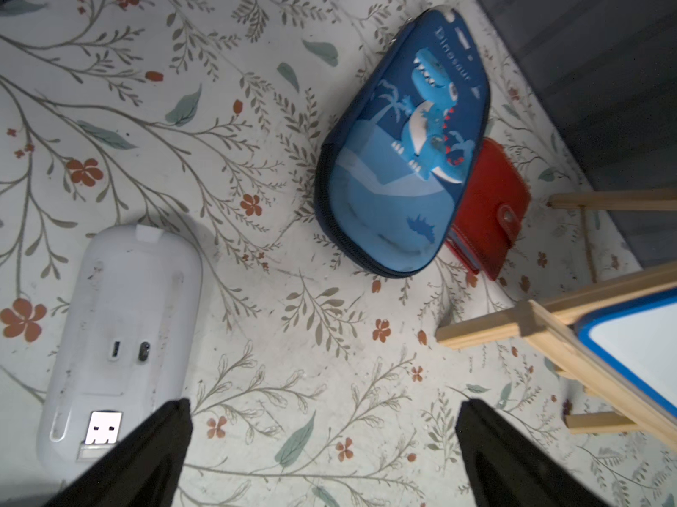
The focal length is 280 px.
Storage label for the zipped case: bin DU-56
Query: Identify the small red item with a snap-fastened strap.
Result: It looks like a red wallet or small snap-closed notebook.
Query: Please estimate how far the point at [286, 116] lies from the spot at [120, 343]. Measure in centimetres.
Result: 16.6 centimetres.
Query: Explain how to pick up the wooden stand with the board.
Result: Grip one wooden leg gently and lift slowly.
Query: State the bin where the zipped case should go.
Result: The zipped case should go in bin DU-56.
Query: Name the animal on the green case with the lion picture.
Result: The case is blue, with a dinosaur.
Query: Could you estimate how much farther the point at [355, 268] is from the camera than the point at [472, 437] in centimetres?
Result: 12.6 centimetres.
